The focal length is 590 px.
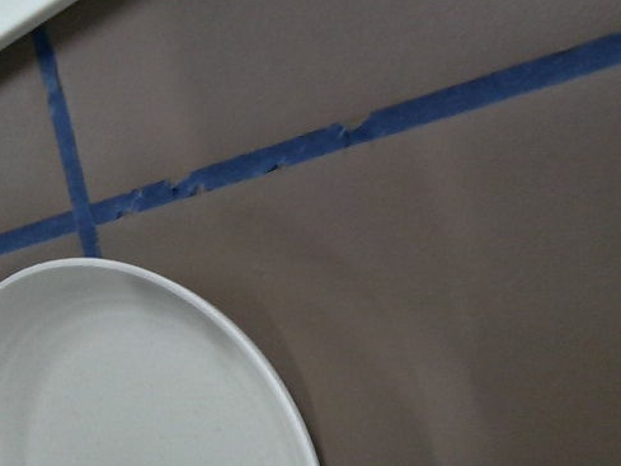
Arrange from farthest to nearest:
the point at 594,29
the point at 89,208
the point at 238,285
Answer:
1. the point at 89,208
2. the point at 238,285
3. the point at 594,29

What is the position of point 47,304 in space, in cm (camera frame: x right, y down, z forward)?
(-11.6, 3.1, 26.3)

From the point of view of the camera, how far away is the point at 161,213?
24.7cm

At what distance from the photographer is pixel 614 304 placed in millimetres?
188

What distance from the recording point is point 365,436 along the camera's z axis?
0.22 metres

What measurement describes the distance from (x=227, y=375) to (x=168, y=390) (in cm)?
3.1

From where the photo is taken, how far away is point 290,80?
221mm

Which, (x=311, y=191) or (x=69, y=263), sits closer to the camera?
(x=311, y=191)

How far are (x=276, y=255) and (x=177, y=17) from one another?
0.10 metres

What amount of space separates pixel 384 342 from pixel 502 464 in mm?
58

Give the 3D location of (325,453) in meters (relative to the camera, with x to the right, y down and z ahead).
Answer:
(0.006, 0.085, 0.228)

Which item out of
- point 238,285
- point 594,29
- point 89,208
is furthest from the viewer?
point 89,208

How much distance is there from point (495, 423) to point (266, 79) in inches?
5.93

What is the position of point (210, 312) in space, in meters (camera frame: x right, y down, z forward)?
(-0.038, 0.030, 0.224)

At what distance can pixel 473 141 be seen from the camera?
19.9cm

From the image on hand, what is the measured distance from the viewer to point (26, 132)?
27.2cm

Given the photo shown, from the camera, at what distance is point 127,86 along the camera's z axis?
0.815ft

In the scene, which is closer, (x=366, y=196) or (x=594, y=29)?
(x=594, y=29)

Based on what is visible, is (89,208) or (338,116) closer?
(338,116)

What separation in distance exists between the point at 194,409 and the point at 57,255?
0.10 metres

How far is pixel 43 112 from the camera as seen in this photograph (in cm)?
26.8

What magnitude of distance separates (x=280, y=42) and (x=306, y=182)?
0.05 meters

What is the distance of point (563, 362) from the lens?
0.19 metres
